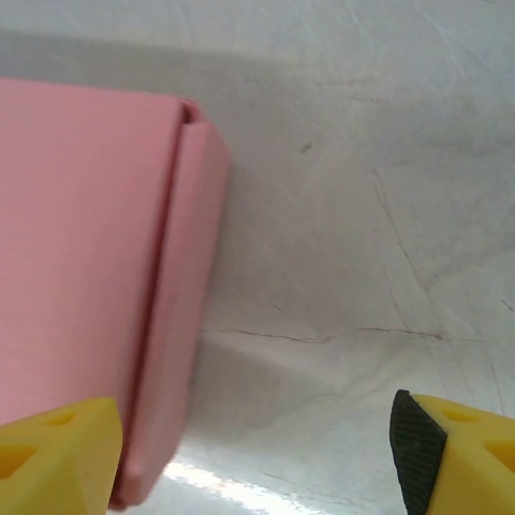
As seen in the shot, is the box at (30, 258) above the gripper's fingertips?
yes
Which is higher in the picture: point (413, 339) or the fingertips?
point (413, 339)
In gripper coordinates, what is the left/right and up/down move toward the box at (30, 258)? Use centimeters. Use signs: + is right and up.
(-6.1, 2.3)
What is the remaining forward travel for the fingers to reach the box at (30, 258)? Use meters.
0.033
